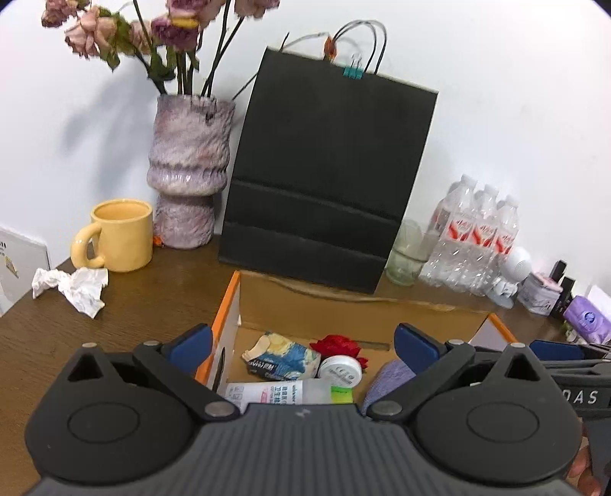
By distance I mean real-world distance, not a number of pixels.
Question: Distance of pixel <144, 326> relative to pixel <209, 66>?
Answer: 43.8 cm.

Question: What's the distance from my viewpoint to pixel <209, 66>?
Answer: 40.8 cm.

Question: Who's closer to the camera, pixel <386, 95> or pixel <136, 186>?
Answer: Pixel <386, 95>.

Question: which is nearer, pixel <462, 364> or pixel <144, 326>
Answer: Pixel <462, 364>.

